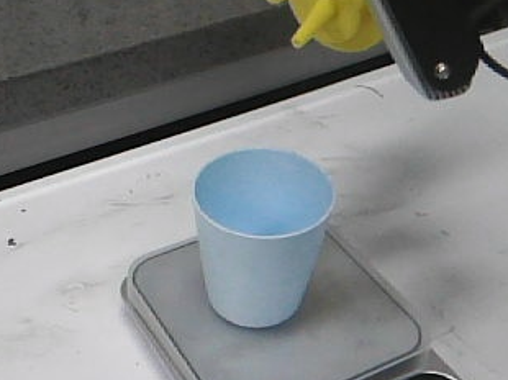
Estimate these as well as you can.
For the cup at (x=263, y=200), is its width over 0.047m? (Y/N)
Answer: Y
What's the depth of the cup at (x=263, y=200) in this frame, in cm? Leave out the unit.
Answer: 46.1
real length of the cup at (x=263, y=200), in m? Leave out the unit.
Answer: 0.099
